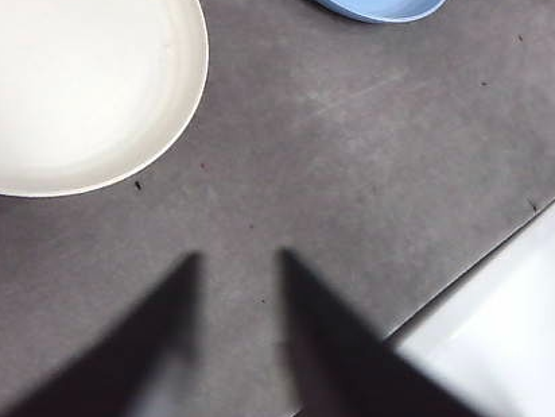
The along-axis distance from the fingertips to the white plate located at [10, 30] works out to 238 mm.
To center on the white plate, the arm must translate left.
